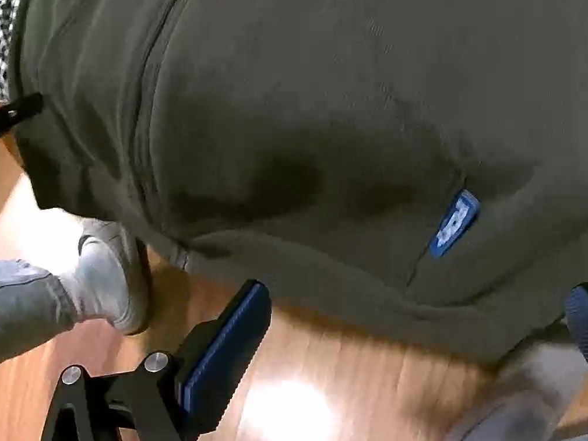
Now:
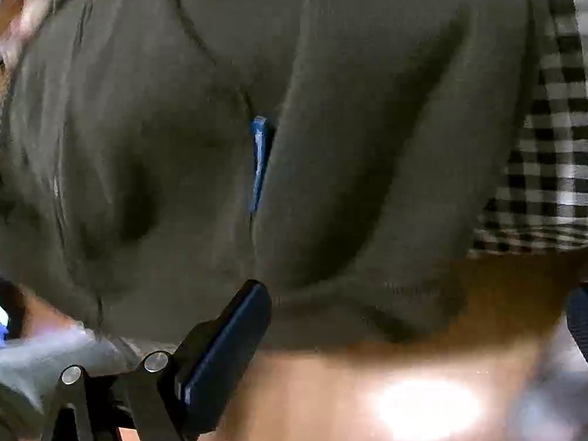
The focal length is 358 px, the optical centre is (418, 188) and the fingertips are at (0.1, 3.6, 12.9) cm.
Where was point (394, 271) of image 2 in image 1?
[500, 311]
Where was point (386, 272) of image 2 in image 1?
[496, 310]
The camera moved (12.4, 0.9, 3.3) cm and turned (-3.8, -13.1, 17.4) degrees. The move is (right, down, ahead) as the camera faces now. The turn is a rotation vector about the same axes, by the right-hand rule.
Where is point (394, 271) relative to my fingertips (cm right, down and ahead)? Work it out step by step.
Same point in image 1: (500, 311)
Lens distortion: too large to triangulate
Depth by eye: about 14.3 cm
Right of the camera = (x - centre x) * depth / focal length = (394 - 418) * 14.3 / 358 = -1.0 cm
Down from the camera = (y - centre y) * depth / focal length = (271 - 188) * 14.3 / 358 = 3.3 cm
From the fingertips = (right, down, depth) - fingertips = (-1.0, 3.3, 14.3) - (0.1, 3.6, 12.9) = (-1.1, -0.3, 1.4) cm
If I closed now, would that point be between the fingertips? maybe
